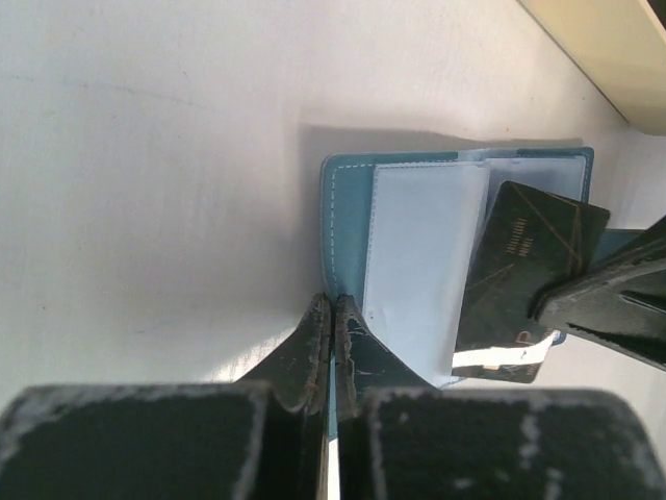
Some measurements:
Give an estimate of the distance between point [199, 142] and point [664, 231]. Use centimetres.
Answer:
19.4 cm
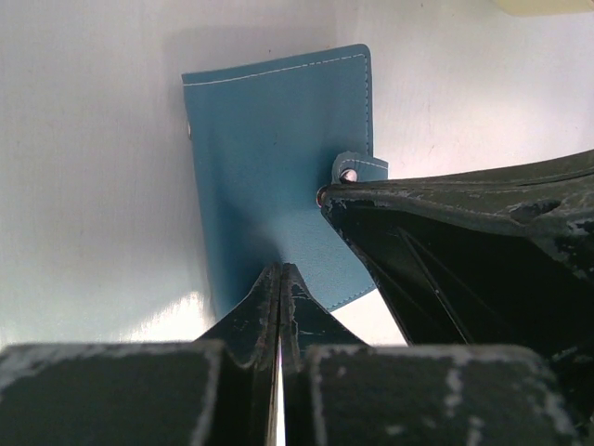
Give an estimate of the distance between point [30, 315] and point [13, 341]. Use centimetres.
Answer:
0.8 cm
